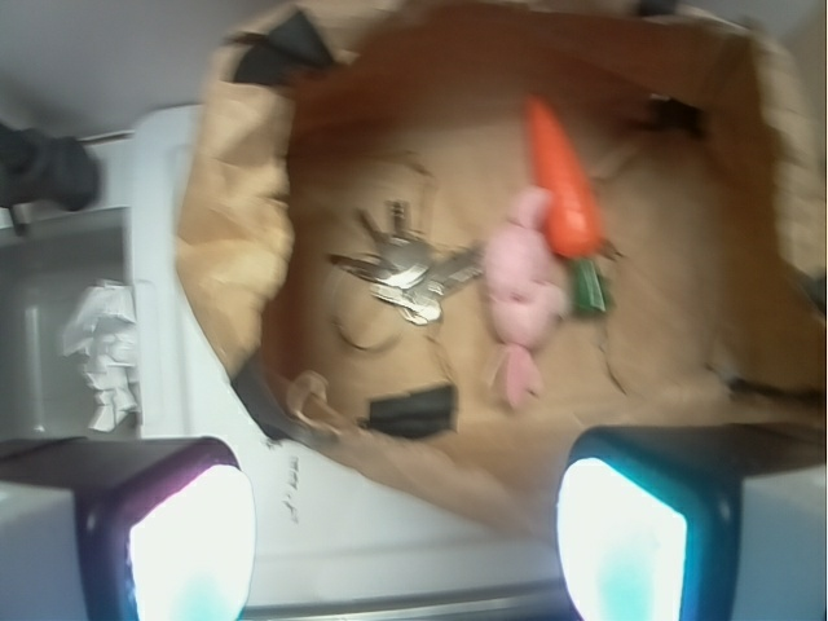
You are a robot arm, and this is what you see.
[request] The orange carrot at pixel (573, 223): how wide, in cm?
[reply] 2.5 centimeters
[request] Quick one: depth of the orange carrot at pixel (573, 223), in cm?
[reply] 22.7 centimeters
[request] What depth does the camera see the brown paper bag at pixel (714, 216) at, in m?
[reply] 0.237 meters
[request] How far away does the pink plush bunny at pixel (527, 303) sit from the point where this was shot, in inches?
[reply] 8.3 inches
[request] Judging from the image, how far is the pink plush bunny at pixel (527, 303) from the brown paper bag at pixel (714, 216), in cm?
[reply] 13.5 centimeters
